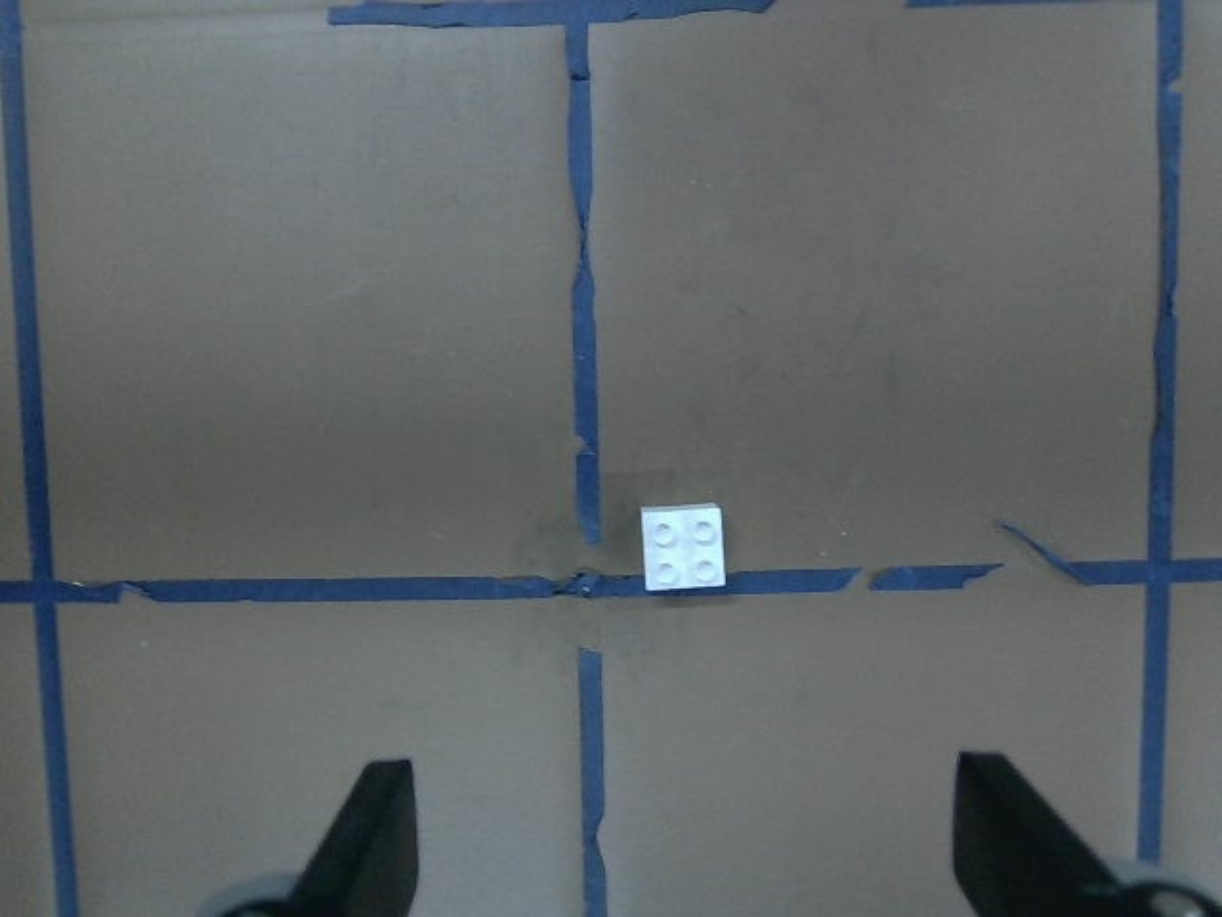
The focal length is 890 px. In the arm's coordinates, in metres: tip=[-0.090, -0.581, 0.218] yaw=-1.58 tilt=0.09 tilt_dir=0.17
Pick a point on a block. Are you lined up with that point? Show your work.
Block: at (680, 535)
Spot straight below the gripper: (654, 590)
Gap right in the image ≈ 0.011 m
Gap up in the image ≈ 0.022 m
Image right, in the arm's axes = (cos(yaw), sin(yaw)) = (cos(-1.58), sin(-1.58)) = (-0.009, -1.000)
Image up, in the arm's axes = (-sin(yaw), cos(yaw)) = (1.000, -0.009)
Move = gap right * image right + gap up * image up = 0.011 * (-0.009, -1.000) + 0.022 * (1.000, -0.009) = (0.022, -0.011) m
Goal = tip + move = (-0.090, -0.581) + (0.022, -0.011) = (-0.068, -0.592) m
Distance to move = sqrt(0.022^2 + (-0.011)^2) = 0.025 m
Lined up (within 0.02 m)? 0.025 >= 0.02, so no
